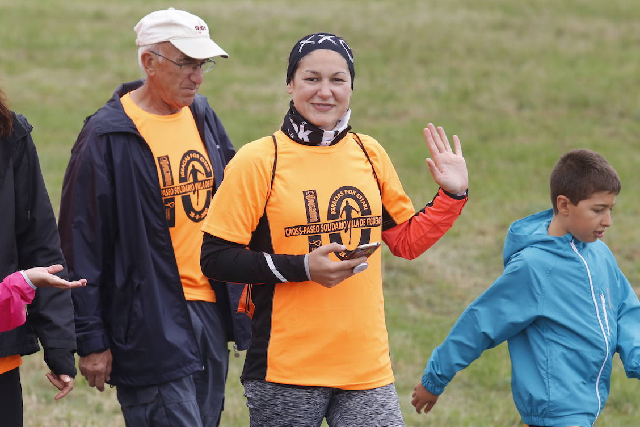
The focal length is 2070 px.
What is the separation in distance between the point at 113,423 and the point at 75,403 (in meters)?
1.18

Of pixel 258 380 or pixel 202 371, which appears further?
pixel 202 371

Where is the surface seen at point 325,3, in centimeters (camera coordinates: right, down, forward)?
(13, -454, 4469)

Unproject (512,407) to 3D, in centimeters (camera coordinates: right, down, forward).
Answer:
(131, 132, 1404)

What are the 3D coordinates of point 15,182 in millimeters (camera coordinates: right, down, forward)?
(-1202, -122, 8166)

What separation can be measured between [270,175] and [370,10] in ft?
118

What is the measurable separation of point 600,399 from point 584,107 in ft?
78.1

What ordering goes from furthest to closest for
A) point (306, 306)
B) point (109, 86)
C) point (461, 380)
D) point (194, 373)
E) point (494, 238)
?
point (109, 86) > point (494, 238) > point (461, 380) > point (194, 373) > point (306, 306)

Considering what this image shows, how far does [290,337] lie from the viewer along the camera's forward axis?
25.8 feet

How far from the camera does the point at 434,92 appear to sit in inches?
1331

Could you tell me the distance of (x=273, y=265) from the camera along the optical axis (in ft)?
24.9

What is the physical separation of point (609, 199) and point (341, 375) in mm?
1566

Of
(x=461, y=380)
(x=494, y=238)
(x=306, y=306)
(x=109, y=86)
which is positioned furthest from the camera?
(x=109, y=86)

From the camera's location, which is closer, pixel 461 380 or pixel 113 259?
pixel 113 259

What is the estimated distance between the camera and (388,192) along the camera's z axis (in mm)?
8349

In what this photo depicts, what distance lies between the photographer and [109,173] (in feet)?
29.8

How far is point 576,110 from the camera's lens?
3194cm

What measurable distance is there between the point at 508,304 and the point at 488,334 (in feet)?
0.50

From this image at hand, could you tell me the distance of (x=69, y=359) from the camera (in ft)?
27.1

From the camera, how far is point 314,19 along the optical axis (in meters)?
41.7

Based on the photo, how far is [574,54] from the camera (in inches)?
1448

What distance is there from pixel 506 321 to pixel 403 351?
24.2 feet
